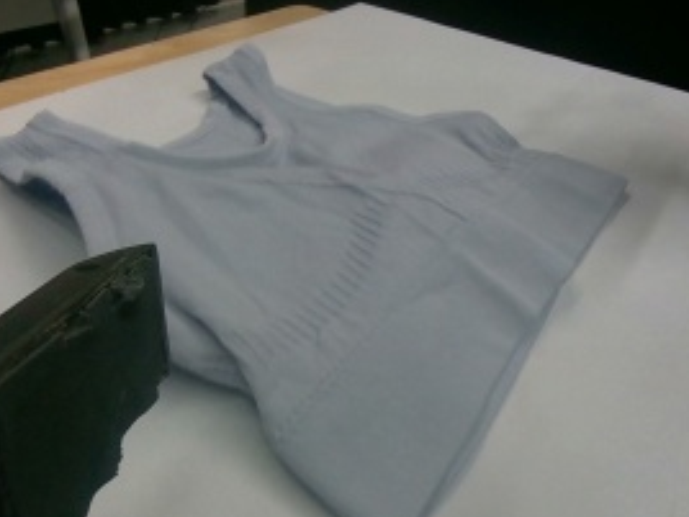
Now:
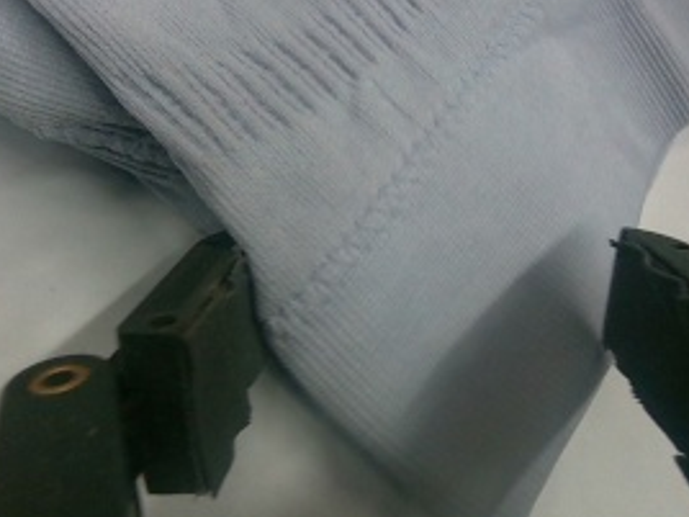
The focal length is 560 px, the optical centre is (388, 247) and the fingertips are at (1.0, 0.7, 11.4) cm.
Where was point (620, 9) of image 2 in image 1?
[471, 275]
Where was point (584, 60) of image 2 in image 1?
[454, 302]
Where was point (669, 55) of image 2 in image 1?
[504, 293]
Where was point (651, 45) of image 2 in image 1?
[492, 290]
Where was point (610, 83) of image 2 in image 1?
[473, 311]
